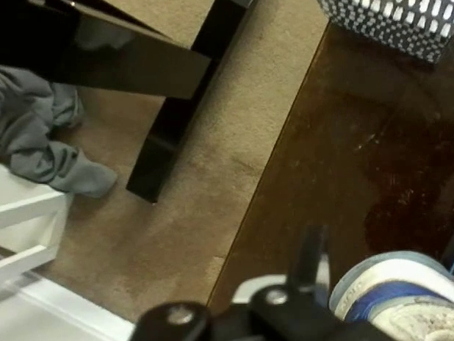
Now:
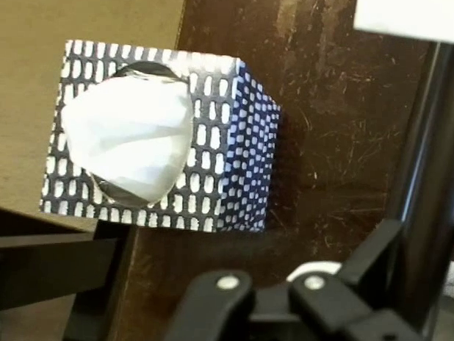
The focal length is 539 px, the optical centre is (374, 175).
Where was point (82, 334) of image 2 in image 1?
[162, 139]
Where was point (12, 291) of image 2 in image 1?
[132, 76]
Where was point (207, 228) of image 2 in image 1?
[444, 32]
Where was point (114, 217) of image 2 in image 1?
[365, 2]
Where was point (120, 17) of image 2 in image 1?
out of view
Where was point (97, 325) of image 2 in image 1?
[177, 135]
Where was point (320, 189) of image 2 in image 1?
out of view
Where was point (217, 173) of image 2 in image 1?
out of view
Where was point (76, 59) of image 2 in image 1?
out of view
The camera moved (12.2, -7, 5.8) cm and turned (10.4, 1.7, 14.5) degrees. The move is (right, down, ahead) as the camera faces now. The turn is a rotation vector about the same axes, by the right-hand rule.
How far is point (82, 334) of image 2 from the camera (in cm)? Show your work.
In image 1: (162, 139)
Lens distortion: small
Without the rotation = (162, 139) rotated by (-10.4, -1.7, -14.5) degrees = (151, 294)
Shift in x = 151 - 82 = 69 px
Pixels from centre = 151 - 374 = -223 px
Depth = (focal length * move right - pixels from centre * move ahead) / shift = (539 * 12.2 - (-223) * 5.8) / 69 = (6575.8 - (-1293.4)) / 69 = 7869.2 / 69 = 114.0 cm
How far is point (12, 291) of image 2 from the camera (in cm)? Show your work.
In image 1: (132, 76)
Lens distortion: small
Without the rotation = (132, 76) rotated by (-10.4, -1.7, -14.5) degrees = (109, 239)
Shift in x = 109 - 12 = 97 px
Pixels from centre = 109 - 374 = -265 px
Depth = (focal length * move right - pixels from centre * move ahead) / shift = (539 * 12.2 - (-265) * 5.8) / 97 = (6575.8 - (-1537)) / 97 = 8112.8 / 97 = 83.6 cm
